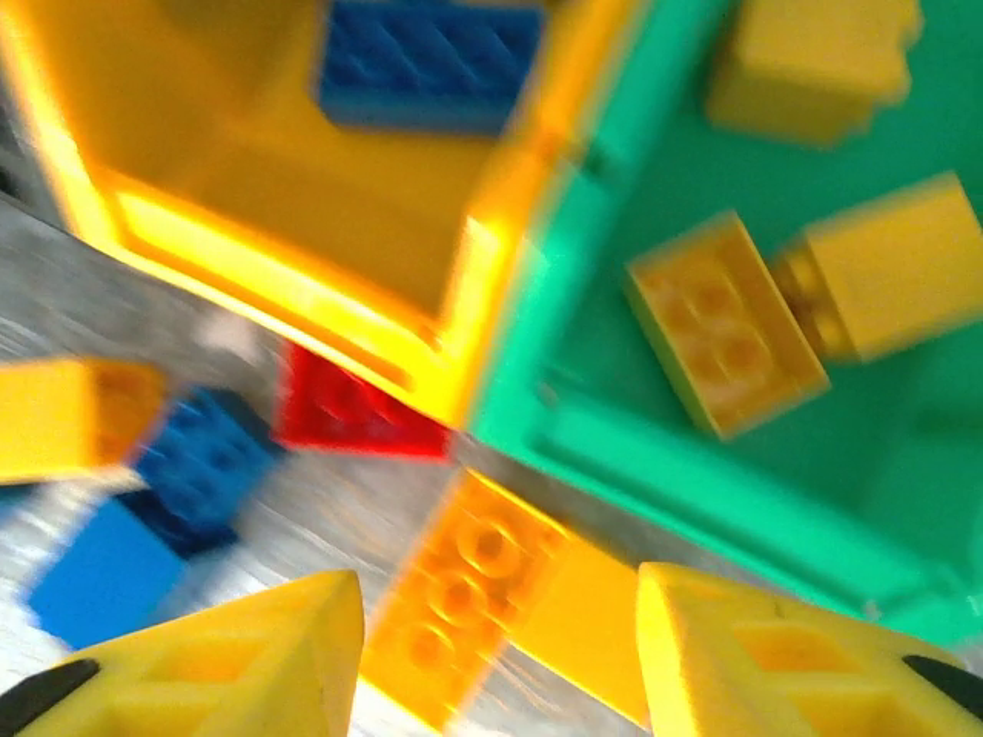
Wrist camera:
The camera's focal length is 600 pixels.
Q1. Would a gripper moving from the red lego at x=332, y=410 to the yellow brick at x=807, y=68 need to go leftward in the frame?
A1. no

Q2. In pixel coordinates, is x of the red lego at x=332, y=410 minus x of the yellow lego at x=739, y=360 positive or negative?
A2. negative

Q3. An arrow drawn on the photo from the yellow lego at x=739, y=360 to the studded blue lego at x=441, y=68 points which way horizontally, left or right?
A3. left

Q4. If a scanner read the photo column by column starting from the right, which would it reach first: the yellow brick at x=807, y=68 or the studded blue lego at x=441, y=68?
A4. the yellow brick

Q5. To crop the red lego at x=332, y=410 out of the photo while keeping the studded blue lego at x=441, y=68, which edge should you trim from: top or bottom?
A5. bottom

